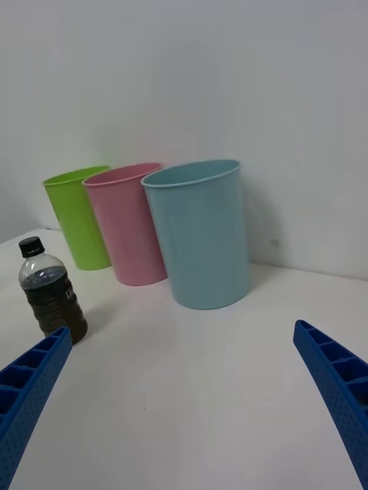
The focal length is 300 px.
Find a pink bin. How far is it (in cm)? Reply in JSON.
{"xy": [130, 222], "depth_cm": 56.7}
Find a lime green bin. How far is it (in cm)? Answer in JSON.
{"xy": [77, 217], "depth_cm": 67.5}
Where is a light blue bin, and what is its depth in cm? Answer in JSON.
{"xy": [202, 232], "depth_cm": 45.7}
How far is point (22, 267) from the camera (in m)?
0.443
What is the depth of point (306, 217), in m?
0.530
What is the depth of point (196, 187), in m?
0.424
